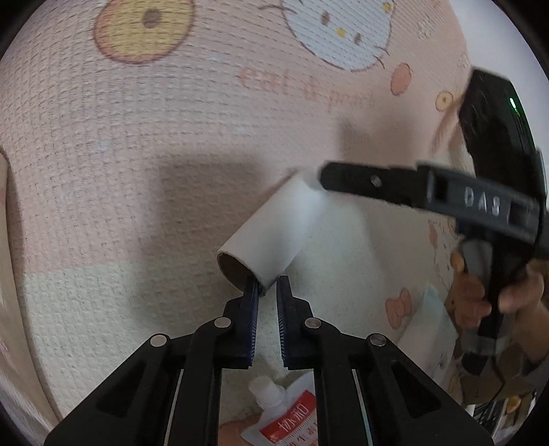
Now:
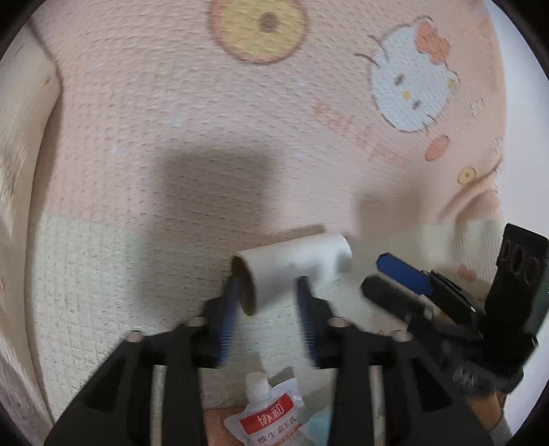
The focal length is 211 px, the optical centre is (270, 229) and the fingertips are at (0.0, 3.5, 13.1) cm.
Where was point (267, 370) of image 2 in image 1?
[277, 370]
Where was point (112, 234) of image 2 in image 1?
[83, 273]
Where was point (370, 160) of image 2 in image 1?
[329, 111]
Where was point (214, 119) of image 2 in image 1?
[135, 129]
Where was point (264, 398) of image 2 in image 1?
[278, 403]
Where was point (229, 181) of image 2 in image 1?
[174, 182]
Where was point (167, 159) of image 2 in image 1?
[107, 184]
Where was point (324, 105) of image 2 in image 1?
[248, 70]
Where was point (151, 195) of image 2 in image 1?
[105, 224]
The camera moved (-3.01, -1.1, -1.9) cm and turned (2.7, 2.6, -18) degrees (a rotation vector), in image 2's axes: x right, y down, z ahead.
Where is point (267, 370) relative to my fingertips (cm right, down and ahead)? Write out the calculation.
Same point in image 1: (277, 370)
Lens distortion: too large to triangulate
Depth ≈ 14.7 cm
Right of the camera ≈ -0.3 cm
Down from the camera ≈ 11.7 cm
From the fingertips = (right, down, depth) − fingertips = (-0.3, 11.7, 14.7) − (0.0, 3.5, 13.1) = (-0.3, 8.2, 1.6) cm
Would closing now pinch that exact spot? no
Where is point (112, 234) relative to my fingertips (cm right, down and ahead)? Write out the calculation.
Same point in image 1: (83, 273)
Lens distortion: too large to triangulate
Depth ≈ 11.4 cm
Right of the camera ≈ -10.8 cm
Down from the camera ≈ 0.3 cm
From the fingertips = (right, down, depth) − fingertips = (-10.8, 0.3, 11.4) − (0.0, 3.5, 13.1) = (-10.8, -3.2, -1.7) cm
Would closing now pinch that exact spot? no
